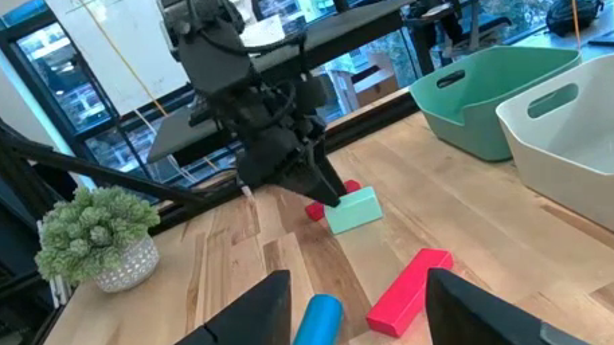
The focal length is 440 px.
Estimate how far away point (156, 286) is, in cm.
58.2
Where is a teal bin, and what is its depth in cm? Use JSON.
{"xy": [458, 94], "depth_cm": 65.1}
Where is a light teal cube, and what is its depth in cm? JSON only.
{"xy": [358, 211], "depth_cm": 50.0}
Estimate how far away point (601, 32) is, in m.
3.47
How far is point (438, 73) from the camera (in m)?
0.64
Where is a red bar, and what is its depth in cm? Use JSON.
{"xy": [399, 305], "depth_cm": 34.3}
